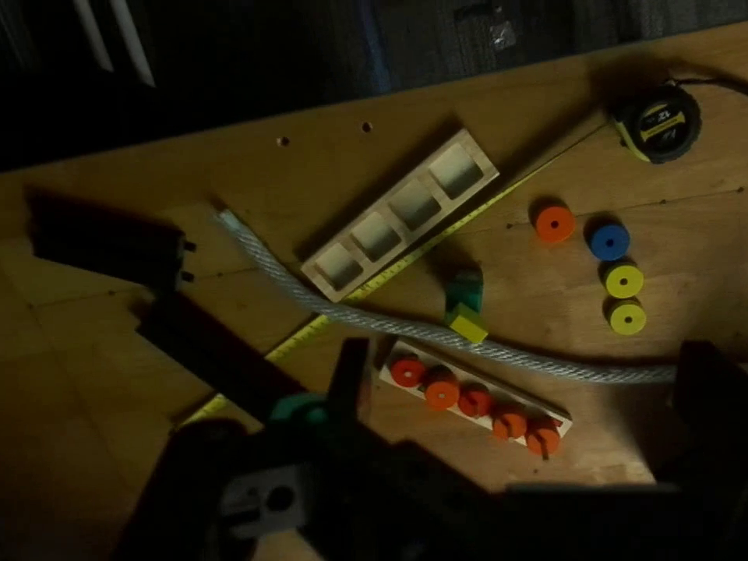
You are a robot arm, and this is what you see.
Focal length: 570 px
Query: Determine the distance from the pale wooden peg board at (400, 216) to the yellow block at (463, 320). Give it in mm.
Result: Approximately 121 mm
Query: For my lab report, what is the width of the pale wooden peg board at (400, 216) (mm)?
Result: Approximately 54 mm
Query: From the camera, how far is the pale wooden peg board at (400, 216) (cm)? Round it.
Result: Approximately 56 cm
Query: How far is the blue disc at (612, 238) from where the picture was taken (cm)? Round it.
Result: Approximately 54 cm
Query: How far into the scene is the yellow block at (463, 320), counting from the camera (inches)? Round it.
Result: Approximately 21 in
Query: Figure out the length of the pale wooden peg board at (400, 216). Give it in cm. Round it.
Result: Approximately 21 cm
